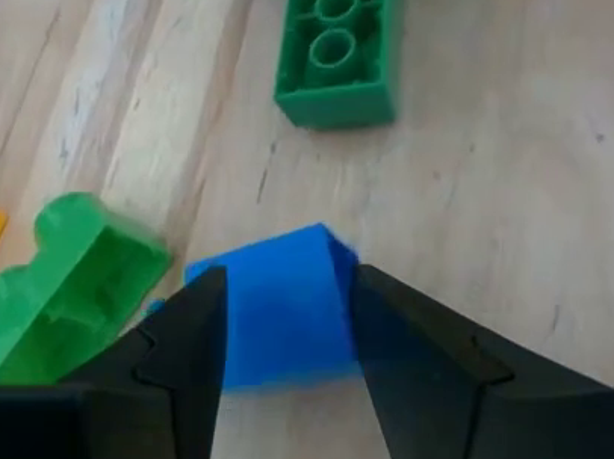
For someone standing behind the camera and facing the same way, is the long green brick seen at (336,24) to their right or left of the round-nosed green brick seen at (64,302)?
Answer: right
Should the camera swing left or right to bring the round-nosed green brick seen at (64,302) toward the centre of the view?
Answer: left
